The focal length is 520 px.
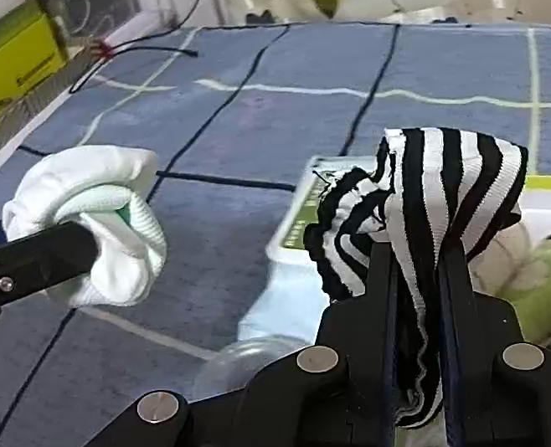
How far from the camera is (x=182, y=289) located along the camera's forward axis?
0.396m

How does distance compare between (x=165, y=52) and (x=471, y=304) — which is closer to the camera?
(x=471, y=304)

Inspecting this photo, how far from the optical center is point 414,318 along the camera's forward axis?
0.107 metres

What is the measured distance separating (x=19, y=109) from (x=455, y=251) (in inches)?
28.29

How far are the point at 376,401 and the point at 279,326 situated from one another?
218mm

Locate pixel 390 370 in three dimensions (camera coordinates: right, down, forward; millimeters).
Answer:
(18, 25, 83)

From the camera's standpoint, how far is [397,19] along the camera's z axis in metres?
0.619

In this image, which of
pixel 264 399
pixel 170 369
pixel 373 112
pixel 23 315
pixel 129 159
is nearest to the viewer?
pixel 264 399

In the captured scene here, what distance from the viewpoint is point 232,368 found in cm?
27.3

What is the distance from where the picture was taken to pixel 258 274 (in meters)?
0.382

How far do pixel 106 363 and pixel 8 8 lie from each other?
1.902 ft

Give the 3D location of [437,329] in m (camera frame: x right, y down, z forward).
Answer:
(0.033, 0.023, 0.104)

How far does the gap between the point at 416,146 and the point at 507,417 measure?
76 mm

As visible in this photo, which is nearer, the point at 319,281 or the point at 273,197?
the point at 319,281

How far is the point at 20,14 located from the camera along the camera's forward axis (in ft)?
2.291

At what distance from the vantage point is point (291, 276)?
0.950 feet

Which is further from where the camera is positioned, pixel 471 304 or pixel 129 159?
pixel 129 159

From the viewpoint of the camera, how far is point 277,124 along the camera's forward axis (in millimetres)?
516

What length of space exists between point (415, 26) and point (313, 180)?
354mm

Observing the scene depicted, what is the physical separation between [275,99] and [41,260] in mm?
421

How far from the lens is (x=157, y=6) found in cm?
90.2

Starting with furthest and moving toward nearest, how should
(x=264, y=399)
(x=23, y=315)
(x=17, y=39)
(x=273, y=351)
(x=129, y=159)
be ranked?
(x=17, y=39) → (x=23, y=315) → (x=273, y=351) → (x=129, y=159) → (x=264, y=399)

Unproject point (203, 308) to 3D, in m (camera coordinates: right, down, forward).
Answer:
(-0.055, 0.063, 0.378)
